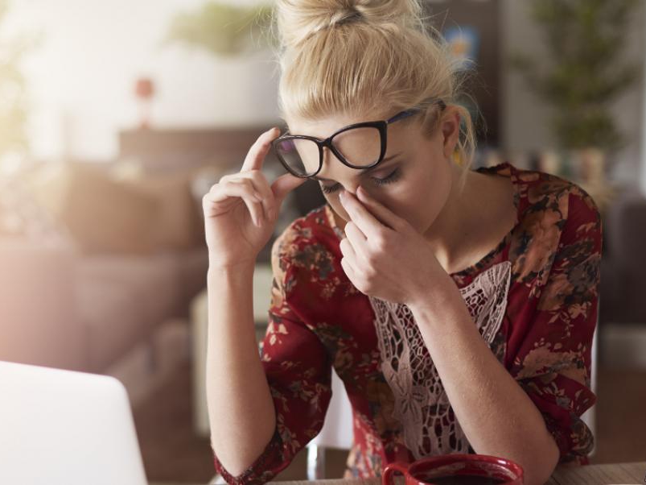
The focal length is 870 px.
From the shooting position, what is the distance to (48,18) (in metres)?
6.75

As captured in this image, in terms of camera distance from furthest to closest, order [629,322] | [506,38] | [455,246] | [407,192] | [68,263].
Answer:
1. [506,38]
2. [629,322]
3. [68,263]
4. [455,246]
5. [407,192]

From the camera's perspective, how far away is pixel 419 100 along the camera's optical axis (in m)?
1.04

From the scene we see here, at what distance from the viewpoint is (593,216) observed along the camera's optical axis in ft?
3.78

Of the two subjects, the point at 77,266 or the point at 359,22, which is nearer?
the point at 359,22

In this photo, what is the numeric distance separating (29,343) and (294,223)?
1.47m

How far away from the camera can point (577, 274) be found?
1.11 m

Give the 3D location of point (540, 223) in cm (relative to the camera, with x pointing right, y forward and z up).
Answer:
(29, 115, 2)

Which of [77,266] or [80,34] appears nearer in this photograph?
[77,266]

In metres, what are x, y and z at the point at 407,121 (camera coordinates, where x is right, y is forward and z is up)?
(0.10, 1.01, 0.14)

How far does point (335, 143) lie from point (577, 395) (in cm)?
41

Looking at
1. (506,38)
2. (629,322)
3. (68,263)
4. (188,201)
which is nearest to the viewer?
(68,263)

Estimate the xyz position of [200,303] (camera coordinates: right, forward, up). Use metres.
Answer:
(-0.40, 2.83, -0.20)

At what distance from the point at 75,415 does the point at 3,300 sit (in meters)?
1.74

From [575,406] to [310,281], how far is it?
14.8 inches

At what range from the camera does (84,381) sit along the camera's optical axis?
2.21 feet

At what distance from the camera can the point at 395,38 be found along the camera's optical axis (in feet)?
3.43

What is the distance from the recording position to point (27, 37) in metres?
5.41

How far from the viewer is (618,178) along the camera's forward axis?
6256 millimetres

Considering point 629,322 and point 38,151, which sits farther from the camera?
point 38,151

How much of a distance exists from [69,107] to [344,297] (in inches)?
244

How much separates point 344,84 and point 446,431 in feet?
1.62

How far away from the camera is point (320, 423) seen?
112 cm
